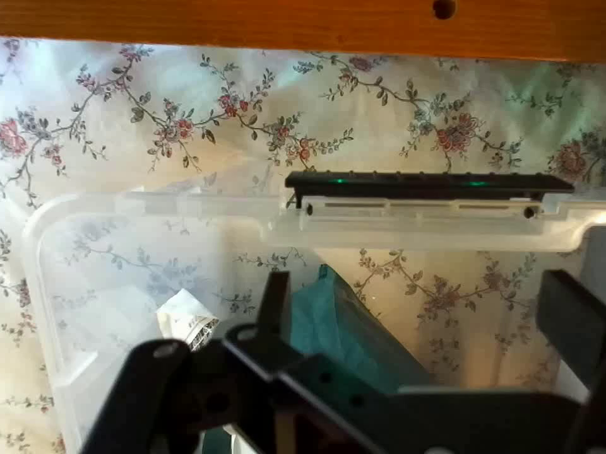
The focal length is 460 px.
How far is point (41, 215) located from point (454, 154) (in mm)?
360

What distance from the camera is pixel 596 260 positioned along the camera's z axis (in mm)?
457

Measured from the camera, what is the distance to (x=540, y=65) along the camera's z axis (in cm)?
43.2

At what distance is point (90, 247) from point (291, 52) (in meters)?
0.26

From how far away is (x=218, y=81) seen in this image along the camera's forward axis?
16.77 inches

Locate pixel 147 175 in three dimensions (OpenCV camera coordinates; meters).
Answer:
(-0.144, -0.048, 0.441)

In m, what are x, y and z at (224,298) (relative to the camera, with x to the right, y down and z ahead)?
(-0.081, 0.075, 0.488)

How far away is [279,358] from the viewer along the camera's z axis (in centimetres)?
10.5

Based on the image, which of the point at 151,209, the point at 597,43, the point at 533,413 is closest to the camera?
the point at 533,413

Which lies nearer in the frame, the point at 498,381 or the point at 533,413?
the point at 533,413

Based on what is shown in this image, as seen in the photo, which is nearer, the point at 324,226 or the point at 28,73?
the point at 324,226

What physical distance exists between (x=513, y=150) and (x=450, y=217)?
282 millimetres

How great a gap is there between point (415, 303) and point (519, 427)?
440 mm

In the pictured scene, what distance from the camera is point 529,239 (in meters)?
0.21

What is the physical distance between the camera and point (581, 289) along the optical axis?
136 mm

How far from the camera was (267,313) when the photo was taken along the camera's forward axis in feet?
0.42

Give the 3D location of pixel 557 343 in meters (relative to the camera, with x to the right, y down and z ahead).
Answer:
(0.082, 0.038, 0.144)

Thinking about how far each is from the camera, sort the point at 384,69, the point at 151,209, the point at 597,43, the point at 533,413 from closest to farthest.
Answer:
the point at 533,413 < the point at 151,209 < the point at 597,43 < the point at 384,69

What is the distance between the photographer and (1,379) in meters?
0.53

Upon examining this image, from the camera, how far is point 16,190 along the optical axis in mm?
461

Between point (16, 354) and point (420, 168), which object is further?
point (16, 354)

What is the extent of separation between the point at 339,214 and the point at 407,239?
0.03 m

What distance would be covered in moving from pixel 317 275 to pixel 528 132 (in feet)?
0.84
